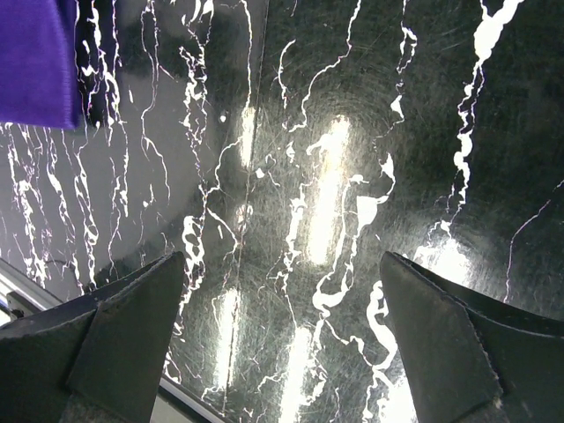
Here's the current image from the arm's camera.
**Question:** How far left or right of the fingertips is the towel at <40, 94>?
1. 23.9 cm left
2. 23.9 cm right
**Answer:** 1

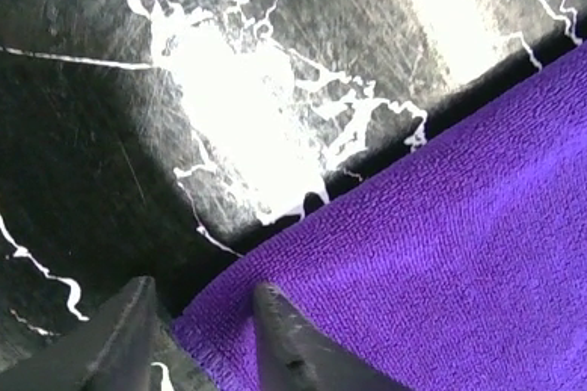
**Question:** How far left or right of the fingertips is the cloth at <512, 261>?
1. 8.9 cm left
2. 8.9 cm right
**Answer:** 2

